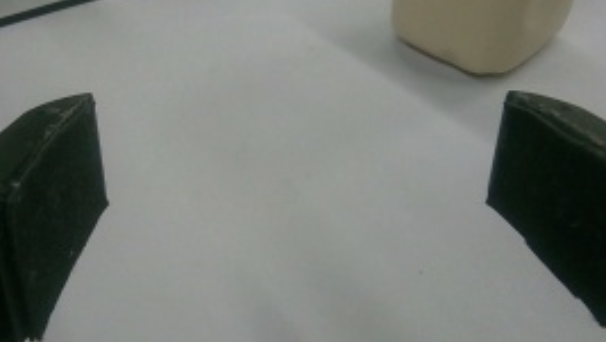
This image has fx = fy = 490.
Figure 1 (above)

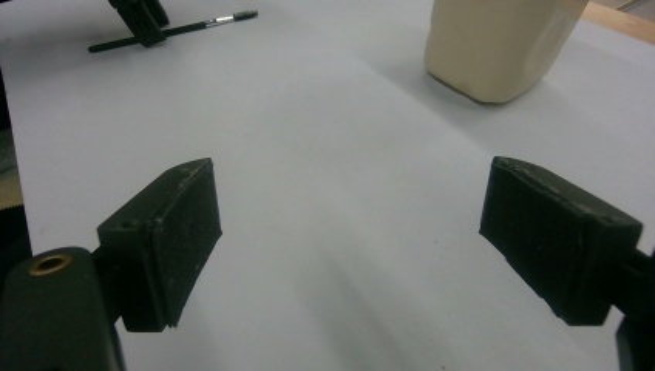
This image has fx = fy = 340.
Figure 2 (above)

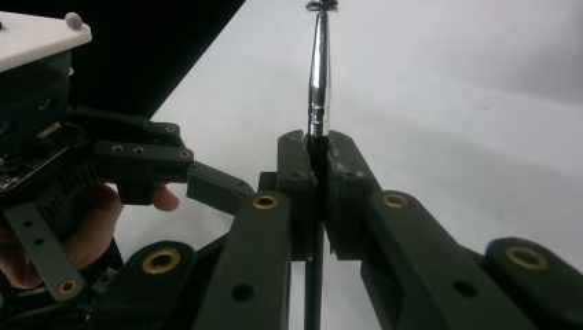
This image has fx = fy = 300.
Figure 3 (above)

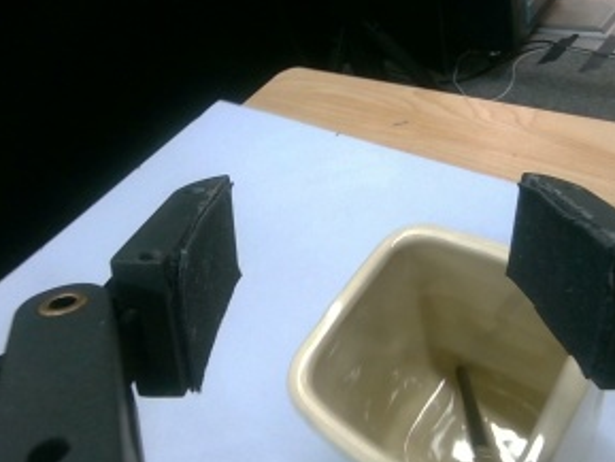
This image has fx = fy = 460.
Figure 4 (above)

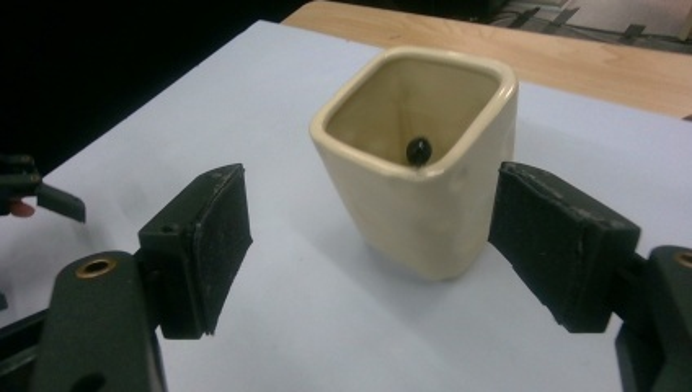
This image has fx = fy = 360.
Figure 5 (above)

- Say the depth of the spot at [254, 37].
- 51.2 cm
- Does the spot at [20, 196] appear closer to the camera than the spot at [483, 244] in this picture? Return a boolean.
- false
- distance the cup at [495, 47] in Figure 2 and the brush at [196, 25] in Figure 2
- 29.5 cm
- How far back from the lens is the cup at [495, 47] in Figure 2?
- 22.0 cm
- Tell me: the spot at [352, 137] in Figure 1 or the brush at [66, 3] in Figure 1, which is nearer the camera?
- the spot at [352, 137] in Figure 1
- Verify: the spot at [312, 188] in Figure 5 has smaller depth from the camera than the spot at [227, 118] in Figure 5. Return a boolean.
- true
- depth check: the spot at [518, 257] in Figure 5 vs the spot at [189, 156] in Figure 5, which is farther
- the spot at [189, 156] in Figure 5
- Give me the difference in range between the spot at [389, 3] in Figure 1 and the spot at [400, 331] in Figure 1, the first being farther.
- 15.6 cm
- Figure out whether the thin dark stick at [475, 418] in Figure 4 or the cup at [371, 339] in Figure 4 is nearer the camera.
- the cup
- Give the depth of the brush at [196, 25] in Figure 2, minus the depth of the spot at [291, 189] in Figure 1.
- 12.2 cm
